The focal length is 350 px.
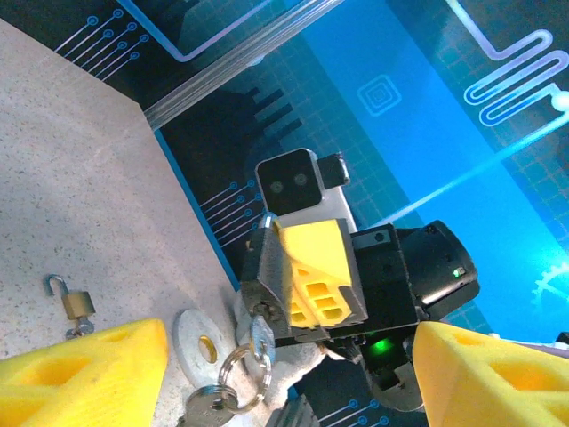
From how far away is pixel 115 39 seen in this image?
627 millimetres

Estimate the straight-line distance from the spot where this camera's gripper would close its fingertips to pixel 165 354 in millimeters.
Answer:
35

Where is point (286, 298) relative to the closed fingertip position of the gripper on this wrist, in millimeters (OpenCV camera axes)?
(0, -3, 33)

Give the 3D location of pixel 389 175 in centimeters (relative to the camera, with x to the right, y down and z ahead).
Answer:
(22.5, -8.0, 74.0)

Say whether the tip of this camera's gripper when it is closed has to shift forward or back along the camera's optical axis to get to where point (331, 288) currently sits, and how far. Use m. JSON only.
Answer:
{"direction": "forward", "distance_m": 0.068}

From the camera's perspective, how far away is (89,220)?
42.9cm

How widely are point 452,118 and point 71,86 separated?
0.720 meters

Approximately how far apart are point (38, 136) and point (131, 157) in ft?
0.651

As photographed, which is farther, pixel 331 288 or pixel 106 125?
pixel 106 125

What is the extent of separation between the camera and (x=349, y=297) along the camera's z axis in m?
0.167

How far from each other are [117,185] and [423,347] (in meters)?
0.538

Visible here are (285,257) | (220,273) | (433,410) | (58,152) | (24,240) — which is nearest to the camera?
(433,410)

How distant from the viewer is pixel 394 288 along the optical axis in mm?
203

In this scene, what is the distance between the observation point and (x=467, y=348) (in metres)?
0.075

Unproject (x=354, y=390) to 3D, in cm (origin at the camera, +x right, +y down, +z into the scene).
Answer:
(14.4, 36.6, 71.1)

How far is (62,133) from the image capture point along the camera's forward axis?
476 millimetres

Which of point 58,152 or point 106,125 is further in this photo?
point 106,125

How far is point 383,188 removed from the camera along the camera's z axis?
0.741 meters

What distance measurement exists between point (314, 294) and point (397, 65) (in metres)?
0.729

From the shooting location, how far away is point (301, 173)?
24.1 cm

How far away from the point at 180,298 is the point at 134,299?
10.0cm

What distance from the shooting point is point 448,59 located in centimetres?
72.9

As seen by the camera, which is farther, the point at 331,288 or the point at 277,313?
the point at 331,288

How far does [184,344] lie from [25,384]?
0.421 metres

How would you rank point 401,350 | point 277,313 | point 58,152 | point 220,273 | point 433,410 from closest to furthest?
point 433,410
point 277,313
point 401,350
point 58,152
point 220,273

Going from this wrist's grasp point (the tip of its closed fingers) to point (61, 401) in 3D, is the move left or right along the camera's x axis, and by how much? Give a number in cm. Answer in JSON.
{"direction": "left", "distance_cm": 3.8}

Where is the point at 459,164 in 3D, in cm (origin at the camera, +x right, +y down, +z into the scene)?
(36.0, -10.1, 71.0)
